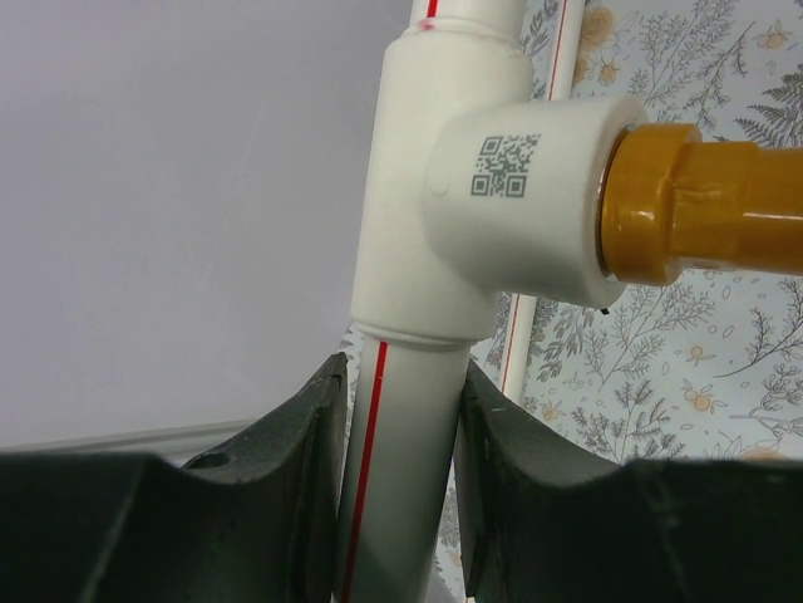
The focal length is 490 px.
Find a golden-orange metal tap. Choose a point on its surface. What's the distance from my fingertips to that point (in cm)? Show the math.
Where the fingertips would meet: pixel (402, 368), depth ≈ 14.9 cm
Golden-orange metal tap: pixel (686, 201), depth ≈ 7.6 cm
Ahead = object depth − fingertip depth = 7.6 − 14.9 = -7.3 cm
Right of the fingertips ≈ 4.5 cm
Down from the fingertips ≈ -3.5 cm
Distance = √(ahead² + right² + down²) = √((-7.3)² + 4.5² + (-3.5)²) = 9.3 cm
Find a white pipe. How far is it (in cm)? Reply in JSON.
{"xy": [567, 40], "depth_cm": 50.0}
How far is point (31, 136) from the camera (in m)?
0.385
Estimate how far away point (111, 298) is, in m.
0.496
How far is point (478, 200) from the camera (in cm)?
9.3
